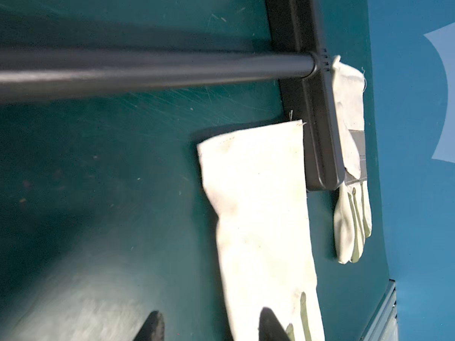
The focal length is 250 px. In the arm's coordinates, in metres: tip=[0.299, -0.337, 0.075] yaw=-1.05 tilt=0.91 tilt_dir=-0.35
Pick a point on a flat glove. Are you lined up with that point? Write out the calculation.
Flat glove: pixel (261, 219)
Going straight down, the gripper lands at: (133, 275)
Error right in the picture ≈ 0.104 m
Error up in the picture ≈ 0.020 m
Picture right, in the arm's axes = (cos(yaw), sin(yaw)) = (cos(-1.05), sin(-1.05)) = (0.498, -0.867)
Picture up, in the arm's axes = (-sin(yaw), cos(yaw)) = (0.867, 0.498)
Move = error right × picture right + error up × picture up = 0.104 × (0.498, -0.867) + 0.020 × (0.867, 0.498) = (0.069, -0.080) m
Target = tip + move = (0.299, -0.337) + (0.069, -0.080) = (0.368, -0.417) m
Distance to move = √(0.069² + (-0.080)²) = 0.106 m
Lined up (within 0.02 m)? 0.106 ≥ 0.02, so no
